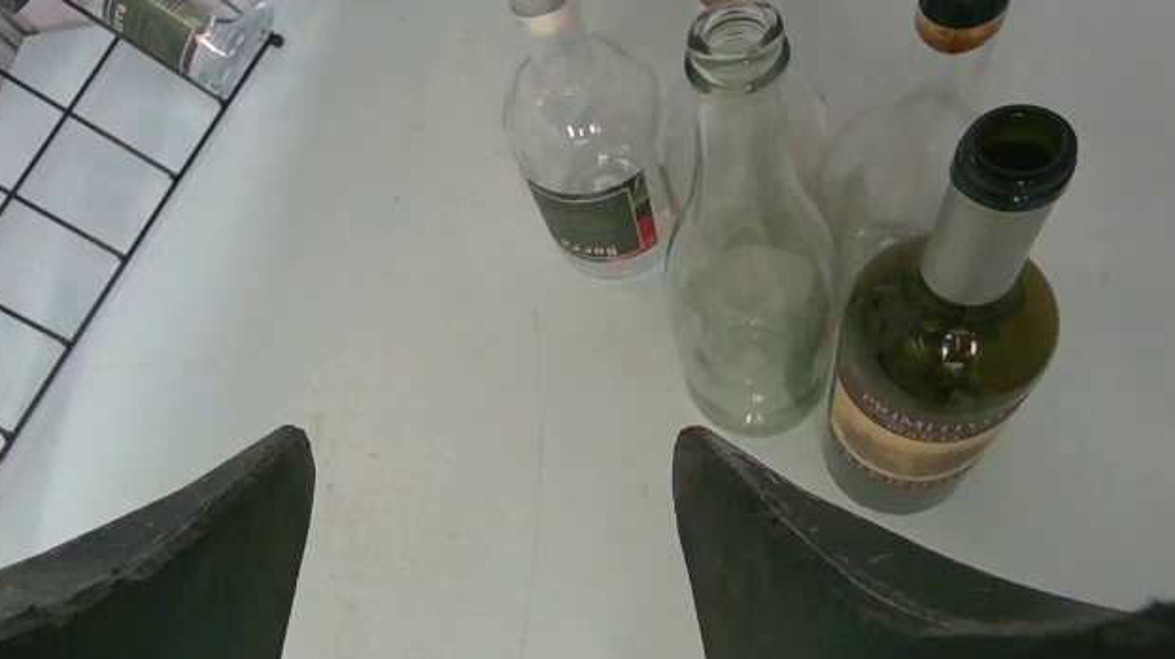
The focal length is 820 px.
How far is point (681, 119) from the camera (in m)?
0.583
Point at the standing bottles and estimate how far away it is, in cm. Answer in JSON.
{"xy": [939, 350], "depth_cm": 29.0}
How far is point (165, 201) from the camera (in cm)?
73.1
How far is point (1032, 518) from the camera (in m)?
0.431
